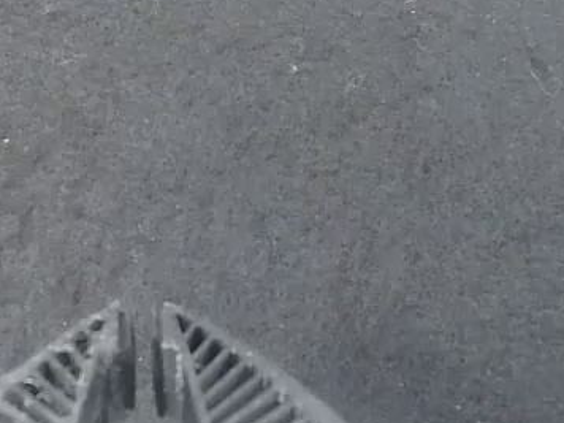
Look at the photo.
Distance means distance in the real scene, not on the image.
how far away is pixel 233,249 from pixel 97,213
~41 mm.
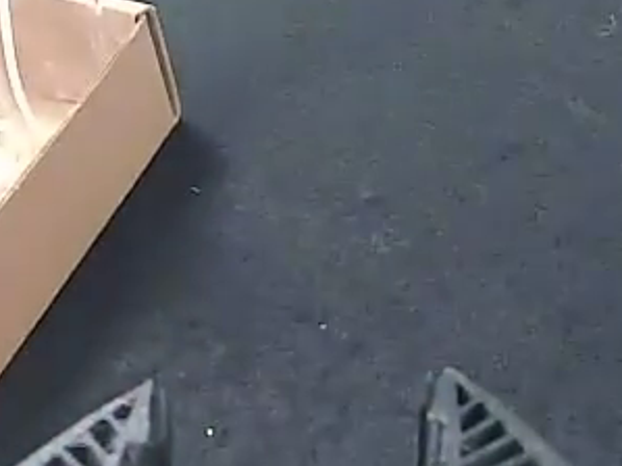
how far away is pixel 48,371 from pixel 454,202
~131 mm.
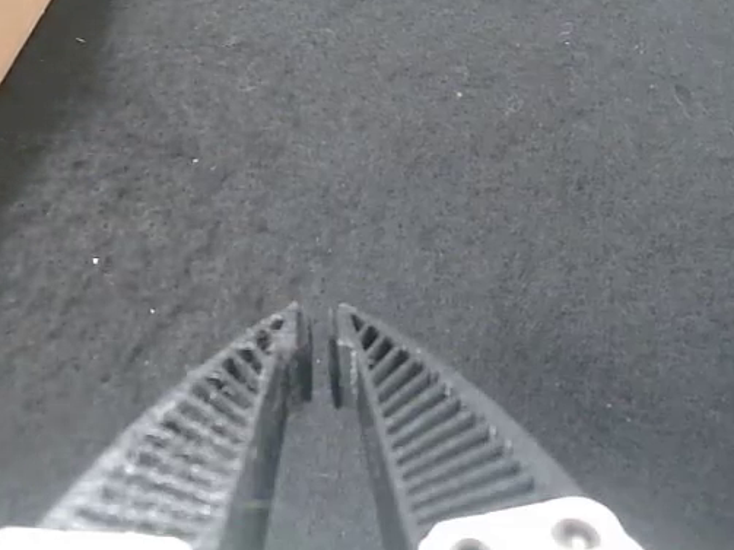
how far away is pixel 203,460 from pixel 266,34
~181 mm.
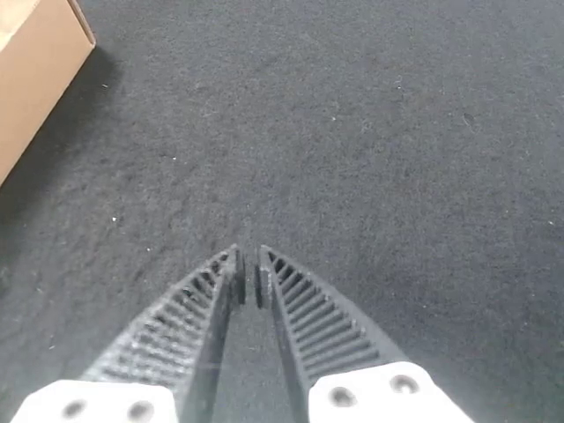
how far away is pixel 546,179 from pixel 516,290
~64 mm.
